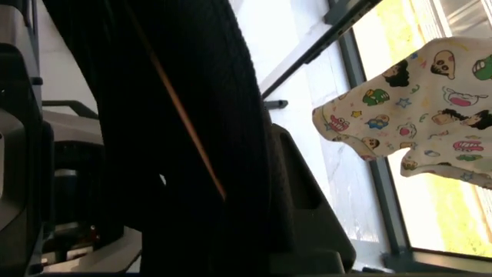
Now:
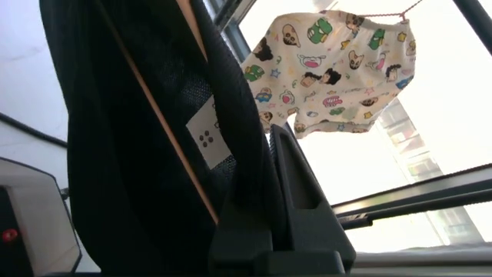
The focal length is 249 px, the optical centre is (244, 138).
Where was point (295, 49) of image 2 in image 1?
[443, 80]
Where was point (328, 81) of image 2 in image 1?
[475, 125]
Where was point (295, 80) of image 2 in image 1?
[426, 114]
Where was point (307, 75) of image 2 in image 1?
[446, 111]
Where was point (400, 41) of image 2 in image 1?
out of view
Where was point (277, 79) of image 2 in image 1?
[404, 109]
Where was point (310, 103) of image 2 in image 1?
[434, 142]
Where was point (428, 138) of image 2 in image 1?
out of view
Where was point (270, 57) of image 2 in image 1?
[405, 84]
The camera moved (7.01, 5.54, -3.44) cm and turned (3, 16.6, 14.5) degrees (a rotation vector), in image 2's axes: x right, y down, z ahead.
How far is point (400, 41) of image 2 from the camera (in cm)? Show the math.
Same point in image 1: out of view, so can't triangulate
Estimated depth: about 56.1 cm
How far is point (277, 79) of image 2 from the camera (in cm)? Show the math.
Same point in image 1: (404, 109)
Lens distortion: small
Corrected for the turn = (404, 109) rotated by (-3, -16.6, -14.5) degrees = (307, 99)
Parallax in x = 307 - 277 = 30 px
Pixels from centre = 307 - 244 = 63 px
Depth = (focal length * move right - pixels from centre * move ahead) / parallax = (249 * 7.01 - 63 * (-3.44)) / 30 = (1745.49 - (-216.72)) / 30 = 1962.21 / 30 = 65.4 cm
